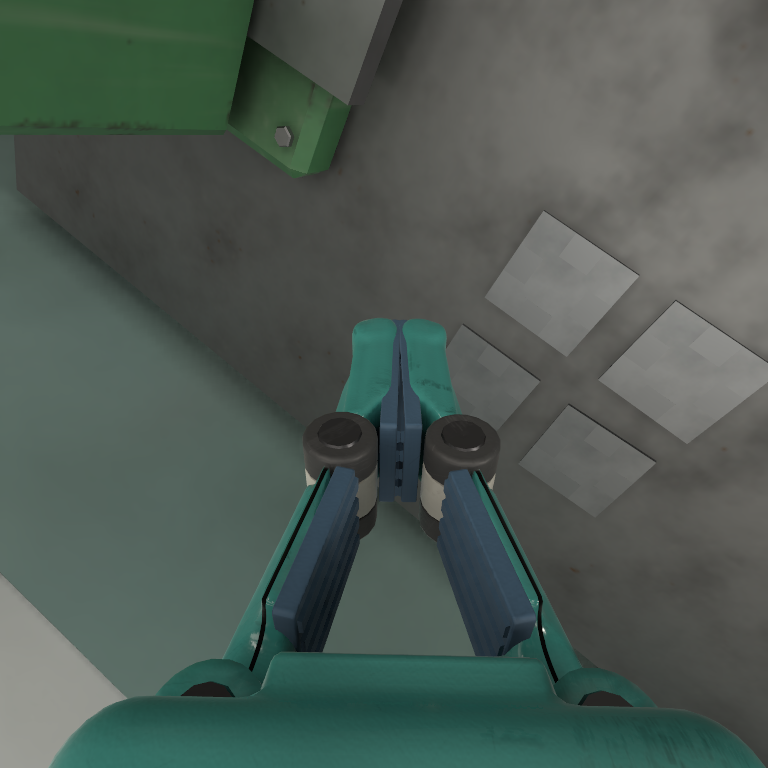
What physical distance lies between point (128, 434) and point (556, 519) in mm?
435

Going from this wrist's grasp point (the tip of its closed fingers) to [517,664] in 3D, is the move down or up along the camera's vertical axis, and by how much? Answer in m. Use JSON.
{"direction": "down", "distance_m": 0.032}

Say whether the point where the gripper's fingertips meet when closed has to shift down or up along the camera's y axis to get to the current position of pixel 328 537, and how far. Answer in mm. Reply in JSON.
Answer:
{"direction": "down", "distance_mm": 25}

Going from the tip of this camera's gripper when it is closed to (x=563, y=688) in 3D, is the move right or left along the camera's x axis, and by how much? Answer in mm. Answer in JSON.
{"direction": "right", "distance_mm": 19}

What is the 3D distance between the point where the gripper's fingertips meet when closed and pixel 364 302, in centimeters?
35.3

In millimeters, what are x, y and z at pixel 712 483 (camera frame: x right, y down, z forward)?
(252, 76, 396)

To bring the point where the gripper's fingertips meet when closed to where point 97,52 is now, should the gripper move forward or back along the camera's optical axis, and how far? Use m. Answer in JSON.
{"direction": "forward", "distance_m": 0.128}

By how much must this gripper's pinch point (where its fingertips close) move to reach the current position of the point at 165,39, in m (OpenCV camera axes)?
(-0.127, -0.194, 0.154)

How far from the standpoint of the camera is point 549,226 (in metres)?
0.369

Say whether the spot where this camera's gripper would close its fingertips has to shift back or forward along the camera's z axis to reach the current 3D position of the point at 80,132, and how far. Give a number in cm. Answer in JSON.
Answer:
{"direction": "forward", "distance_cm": 15.5}

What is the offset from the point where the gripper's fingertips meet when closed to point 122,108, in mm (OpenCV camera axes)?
(-154, -158, 159)

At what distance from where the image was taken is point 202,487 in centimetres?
52.8

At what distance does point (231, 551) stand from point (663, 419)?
1.300 ft

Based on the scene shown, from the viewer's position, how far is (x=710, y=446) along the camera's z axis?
385mm

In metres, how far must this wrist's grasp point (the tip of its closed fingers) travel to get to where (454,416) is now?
0.033

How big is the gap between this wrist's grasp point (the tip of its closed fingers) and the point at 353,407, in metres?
0.029

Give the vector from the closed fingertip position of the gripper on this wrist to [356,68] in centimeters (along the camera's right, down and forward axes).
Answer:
(-2.1, -19.6, 18.3)

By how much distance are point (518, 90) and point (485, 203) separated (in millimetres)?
75

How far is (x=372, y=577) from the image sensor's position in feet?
1.764

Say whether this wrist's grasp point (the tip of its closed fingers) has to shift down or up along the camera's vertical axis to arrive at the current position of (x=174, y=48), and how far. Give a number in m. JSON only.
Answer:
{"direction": "up", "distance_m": 0.194}
